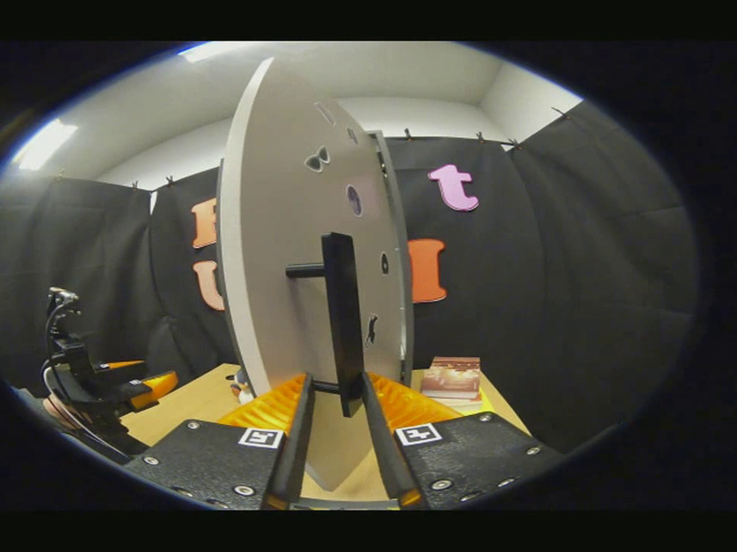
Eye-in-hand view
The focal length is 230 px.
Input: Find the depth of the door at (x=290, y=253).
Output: 14.4 cm
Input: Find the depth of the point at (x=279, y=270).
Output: 13.3 cm
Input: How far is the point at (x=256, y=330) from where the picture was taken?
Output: 11.0 cm
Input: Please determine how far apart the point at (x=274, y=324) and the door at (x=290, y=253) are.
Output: 5.3 cm
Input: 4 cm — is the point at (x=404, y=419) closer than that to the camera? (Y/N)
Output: N
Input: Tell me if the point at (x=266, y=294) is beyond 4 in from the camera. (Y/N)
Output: Y
